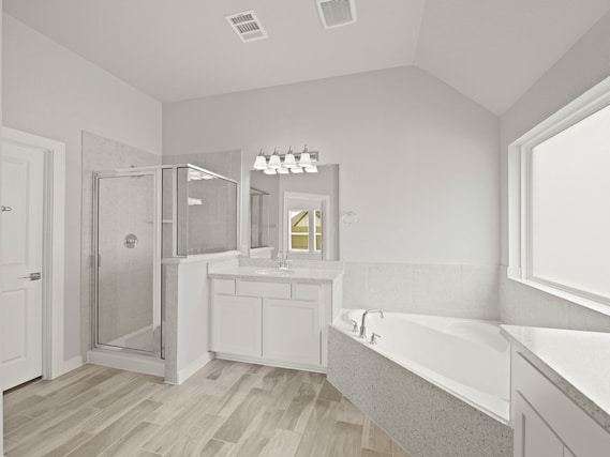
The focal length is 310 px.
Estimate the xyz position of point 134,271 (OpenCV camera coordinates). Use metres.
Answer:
(-1.55, 0.39, 2.87)

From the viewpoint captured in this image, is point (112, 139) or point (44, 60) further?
point (112, 139)

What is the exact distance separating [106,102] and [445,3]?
3094 mm

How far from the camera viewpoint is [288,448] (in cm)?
177

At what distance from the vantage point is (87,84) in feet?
9.65

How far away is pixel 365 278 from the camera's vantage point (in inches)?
122

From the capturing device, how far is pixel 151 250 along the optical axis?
2796mm

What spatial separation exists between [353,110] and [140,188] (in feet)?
7.09

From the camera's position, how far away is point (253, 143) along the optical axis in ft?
11.4

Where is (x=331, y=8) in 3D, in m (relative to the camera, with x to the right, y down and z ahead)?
(0.20, -1.61, 2.28)

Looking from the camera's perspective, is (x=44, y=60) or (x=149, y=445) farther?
(x=44, y=60)

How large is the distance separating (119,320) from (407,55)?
141 inches

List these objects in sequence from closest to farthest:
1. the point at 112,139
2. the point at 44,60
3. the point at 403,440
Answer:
1. the point at 403,440
2. the point at 44,60
3. the point at 112,139

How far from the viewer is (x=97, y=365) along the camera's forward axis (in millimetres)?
2855

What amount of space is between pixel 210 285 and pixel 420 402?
202 cm

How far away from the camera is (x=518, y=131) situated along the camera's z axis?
7.91 feet

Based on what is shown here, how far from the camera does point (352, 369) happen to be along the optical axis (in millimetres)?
2252

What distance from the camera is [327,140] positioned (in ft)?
10.7

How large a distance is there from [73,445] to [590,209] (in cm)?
322

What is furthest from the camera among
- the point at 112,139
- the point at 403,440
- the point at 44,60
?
the point at 112,139

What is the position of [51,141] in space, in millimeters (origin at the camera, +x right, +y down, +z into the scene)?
(-2071, -710, 2596)

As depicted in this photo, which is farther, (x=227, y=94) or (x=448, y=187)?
(x=227, y=94)

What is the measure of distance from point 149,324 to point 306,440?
170 cm
